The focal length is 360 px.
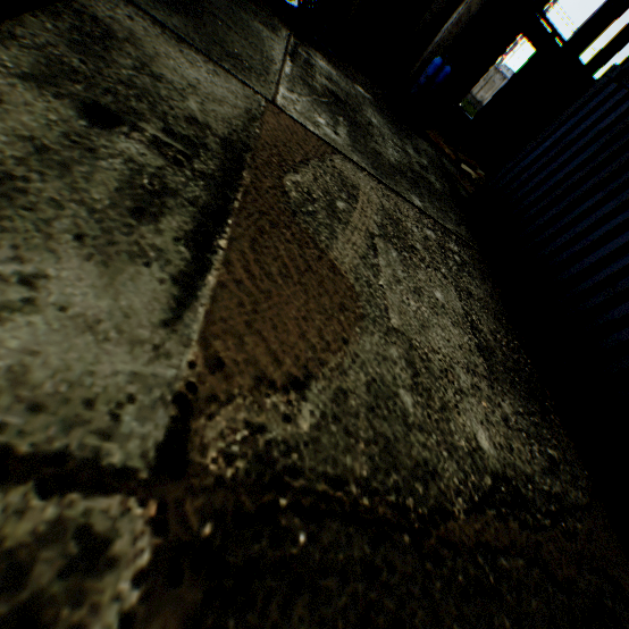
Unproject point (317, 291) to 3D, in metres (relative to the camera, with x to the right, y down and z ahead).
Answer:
(0.03, -0.18, 2.78)

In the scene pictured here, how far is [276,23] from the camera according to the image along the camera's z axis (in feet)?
22.2

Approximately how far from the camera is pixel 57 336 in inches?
61.5

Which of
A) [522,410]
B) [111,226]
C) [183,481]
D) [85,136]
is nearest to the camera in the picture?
[183,481]

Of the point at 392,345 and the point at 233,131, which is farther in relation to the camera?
the point at 233,131

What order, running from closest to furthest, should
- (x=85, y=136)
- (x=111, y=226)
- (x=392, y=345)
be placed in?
(x=111, y=226)
(x=85, y=136)
(x=392, y=345)

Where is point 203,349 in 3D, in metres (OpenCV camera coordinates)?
(-0.58, 0.18, 1.93)

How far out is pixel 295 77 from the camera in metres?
5.53

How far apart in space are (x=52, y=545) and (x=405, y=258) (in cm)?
371

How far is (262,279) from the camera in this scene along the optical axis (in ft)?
8.19

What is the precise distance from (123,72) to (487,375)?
4.22m

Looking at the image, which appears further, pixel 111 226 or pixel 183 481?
pixel 111 226

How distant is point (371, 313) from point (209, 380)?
1.60m

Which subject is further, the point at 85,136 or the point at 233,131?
the point at 233,131

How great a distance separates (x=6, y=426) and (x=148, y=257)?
40.9 inches

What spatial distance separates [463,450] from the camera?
271 cm

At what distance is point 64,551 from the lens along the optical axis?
121 centimetres

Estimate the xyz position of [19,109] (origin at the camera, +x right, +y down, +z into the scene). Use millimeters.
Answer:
(-1685, -1177, 2128)

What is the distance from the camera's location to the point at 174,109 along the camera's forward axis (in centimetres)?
306

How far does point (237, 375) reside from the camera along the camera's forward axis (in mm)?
1955

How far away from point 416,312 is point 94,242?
2.67m

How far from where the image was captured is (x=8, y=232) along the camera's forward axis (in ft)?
5.55

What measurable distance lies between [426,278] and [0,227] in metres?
3.62
